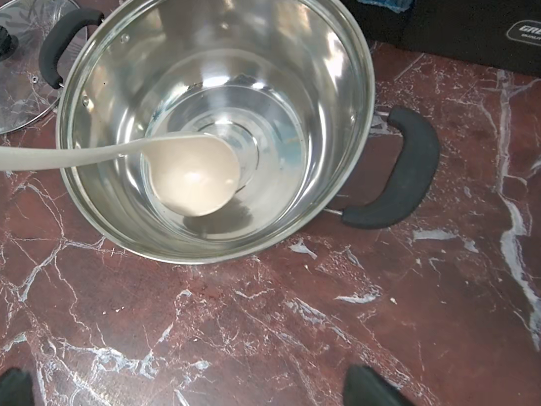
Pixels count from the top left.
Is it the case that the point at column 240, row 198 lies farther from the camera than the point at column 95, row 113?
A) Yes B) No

A

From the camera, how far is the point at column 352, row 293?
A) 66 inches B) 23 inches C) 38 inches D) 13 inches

D

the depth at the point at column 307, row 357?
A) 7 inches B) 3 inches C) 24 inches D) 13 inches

D

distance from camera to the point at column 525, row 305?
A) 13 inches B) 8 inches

A

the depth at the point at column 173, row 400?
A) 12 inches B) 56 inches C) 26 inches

A

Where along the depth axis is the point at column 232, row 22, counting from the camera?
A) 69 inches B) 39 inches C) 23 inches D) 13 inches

D

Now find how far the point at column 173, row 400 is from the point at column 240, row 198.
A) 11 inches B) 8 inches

B

